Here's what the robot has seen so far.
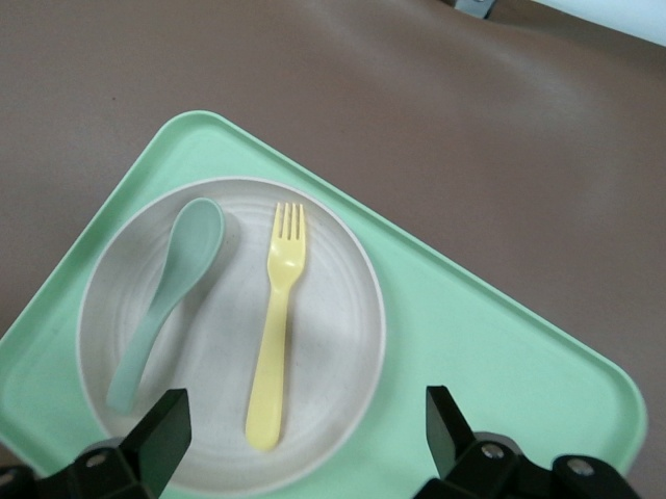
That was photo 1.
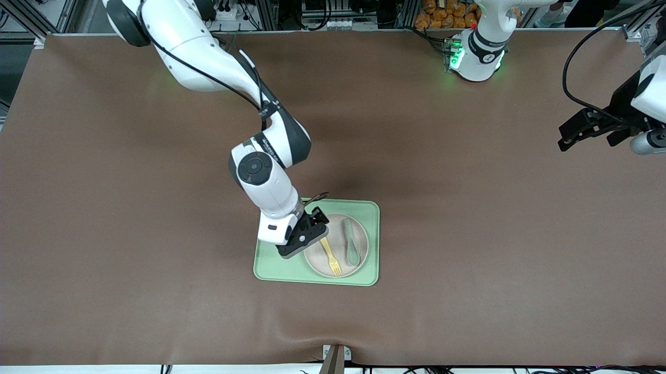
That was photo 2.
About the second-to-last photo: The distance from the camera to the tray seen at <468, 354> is 25.9 cm.
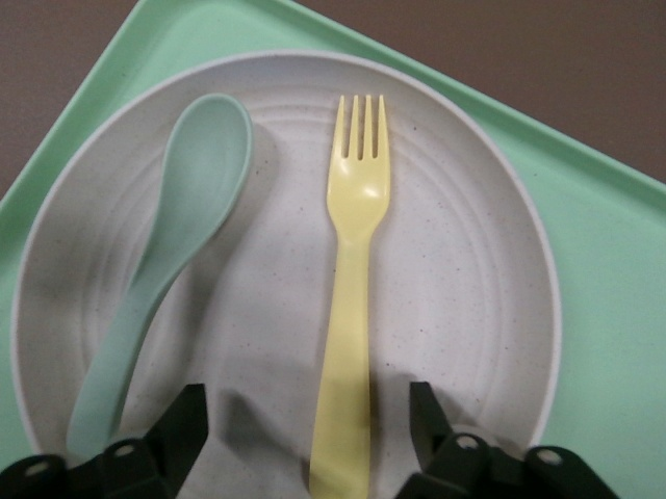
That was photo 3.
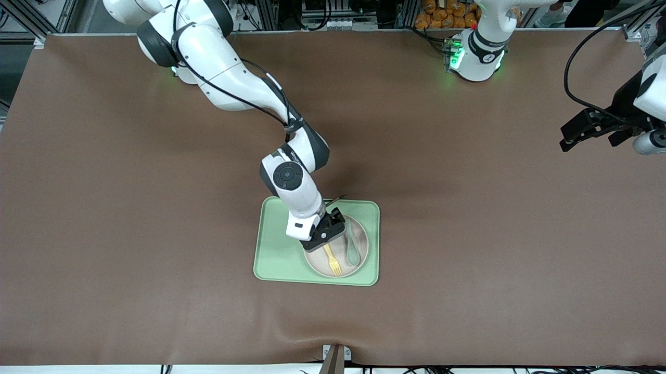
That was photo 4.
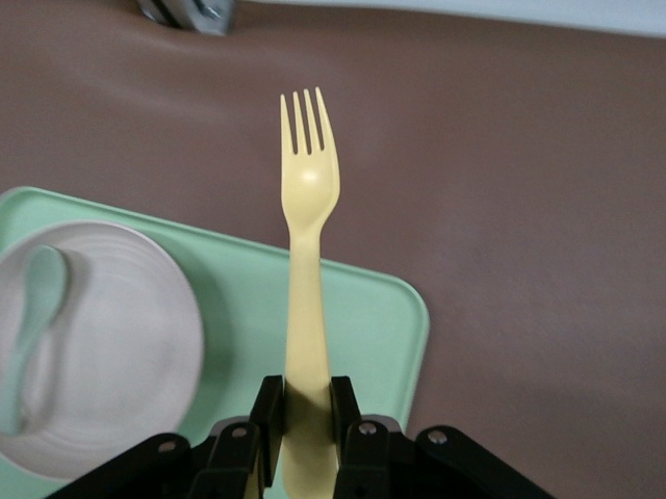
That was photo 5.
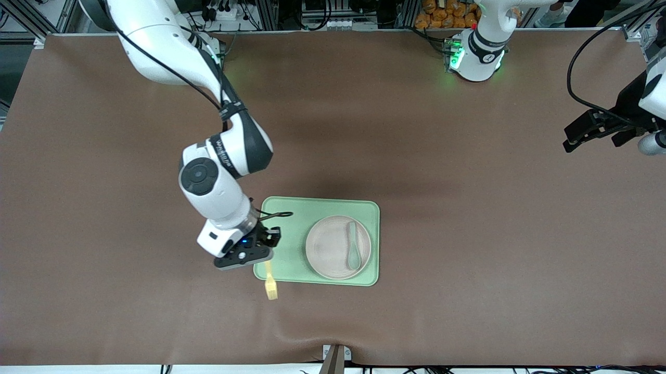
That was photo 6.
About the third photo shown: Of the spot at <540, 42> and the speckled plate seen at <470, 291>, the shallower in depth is the speckled plate seen at <470, 291>.
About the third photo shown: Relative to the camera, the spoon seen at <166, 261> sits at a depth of 14.8 cm.
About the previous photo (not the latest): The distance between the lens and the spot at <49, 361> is 32.4 cm.
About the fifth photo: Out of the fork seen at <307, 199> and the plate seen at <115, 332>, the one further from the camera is the plate.
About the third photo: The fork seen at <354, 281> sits 15.5 cm from the camera.
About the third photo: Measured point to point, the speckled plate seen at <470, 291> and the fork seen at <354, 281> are 4.4 cm apart.
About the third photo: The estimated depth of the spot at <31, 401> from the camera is 14.3 cm.
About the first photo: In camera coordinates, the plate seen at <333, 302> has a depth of 26.5 cm.
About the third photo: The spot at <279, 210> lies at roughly 16.9 cm from the camera.
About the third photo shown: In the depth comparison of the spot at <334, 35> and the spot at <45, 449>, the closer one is the spot at <45, 449>.
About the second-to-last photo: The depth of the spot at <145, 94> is 35.1 cm.
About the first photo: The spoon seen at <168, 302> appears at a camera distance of 25.2 cm.
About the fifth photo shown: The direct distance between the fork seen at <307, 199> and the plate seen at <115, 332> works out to 24.5 cm.
